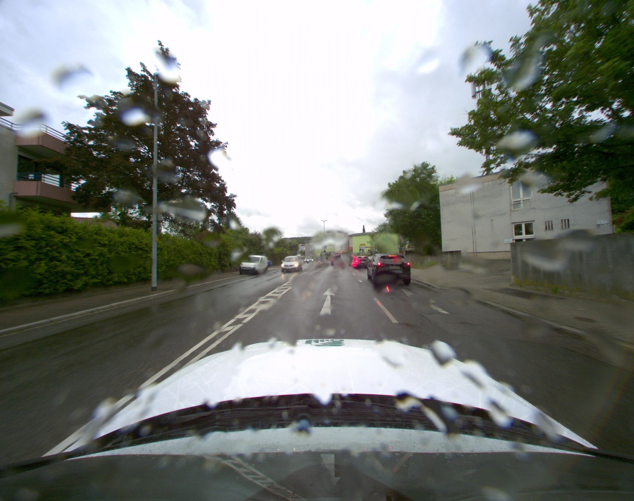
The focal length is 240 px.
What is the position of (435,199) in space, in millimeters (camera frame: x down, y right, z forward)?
(-6510, 15034, 31197)

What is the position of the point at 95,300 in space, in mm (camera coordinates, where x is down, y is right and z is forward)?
(1830, -8183, 8590)

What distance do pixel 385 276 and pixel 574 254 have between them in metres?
6.30

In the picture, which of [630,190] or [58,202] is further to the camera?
[58,202]

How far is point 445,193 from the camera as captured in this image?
27.7m

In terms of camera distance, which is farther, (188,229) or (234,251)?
(234,251)

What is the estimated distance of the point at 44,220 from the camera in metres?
8.47

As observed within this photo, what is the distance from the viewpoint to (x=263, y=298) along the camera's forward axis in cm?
822

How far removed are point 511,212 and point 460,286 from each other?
61.4 ft

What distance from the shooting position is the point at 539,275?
331 inches

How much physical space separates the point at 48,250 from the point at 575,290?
17169mm

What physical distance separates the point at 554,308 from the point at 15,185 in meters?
24.4

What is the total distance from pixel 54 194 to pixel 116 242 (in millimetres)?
7536

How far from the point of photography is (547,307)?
605cm

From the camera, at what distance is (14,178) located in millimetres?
13109

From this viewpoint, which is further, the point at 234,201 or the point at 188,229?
the point at 234,201

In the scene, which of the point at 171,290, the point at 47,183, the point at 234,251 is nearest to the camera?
the point at 171,290

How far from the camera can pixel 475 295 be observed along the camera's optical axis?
321 inches

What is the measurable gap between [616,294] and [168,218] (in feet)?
64.3

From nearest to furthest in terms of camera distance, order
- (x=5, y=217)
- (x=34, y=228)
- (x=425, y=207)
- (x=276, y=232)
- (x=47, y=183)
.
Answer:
1. (x=5, y=217)
2. (x=34, y=228)
3. (x=47, y=183)
4. (x=425, y=207)
5. (x=276, y=232)

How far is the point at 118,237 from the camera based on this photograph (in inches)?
441

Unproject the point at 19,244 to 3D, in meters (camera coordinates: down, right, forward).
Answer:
(-0.16, -9.56, 7.51)

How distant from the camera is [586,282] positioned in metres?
6.82
